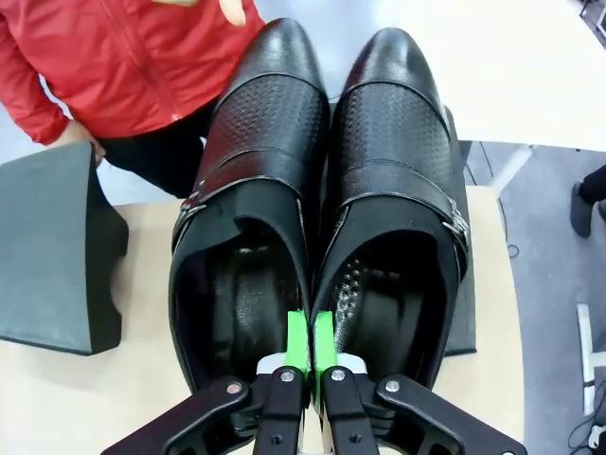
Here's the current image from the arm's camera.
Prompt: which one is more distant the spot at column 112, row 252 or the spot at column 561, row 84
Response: The farther one is the spot at column 561, row 84.

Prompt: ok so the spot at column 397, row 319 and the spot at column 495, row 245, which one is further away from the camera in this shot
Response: The spot at column 495, row 245.

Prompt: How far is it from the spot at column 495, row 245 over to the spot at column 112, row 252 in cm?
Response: The distance is about 46.9 cm.

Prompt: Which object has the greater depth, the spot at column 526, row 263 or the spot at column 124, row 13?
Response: The spot at column 526, row 263 is the more distant one.

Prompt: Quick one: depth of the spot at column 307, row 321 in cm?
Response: Around 12.8 cm.

